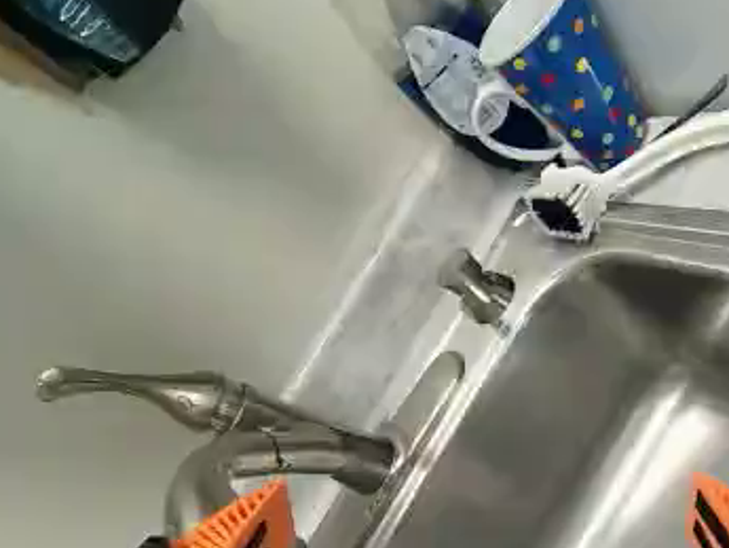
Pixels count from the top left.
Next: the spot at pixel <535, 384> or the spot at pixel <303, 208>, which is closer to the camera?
It looks like the spot at pixel <535, 384> is nearer.
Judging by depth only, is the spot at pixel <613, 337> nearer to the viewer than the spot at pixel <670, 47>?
nope
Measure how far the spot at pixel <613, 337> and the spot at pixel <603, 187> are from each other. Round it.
It's about 14 cm.
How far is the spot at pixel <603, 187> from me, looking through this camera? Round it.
Close to 39 cm.
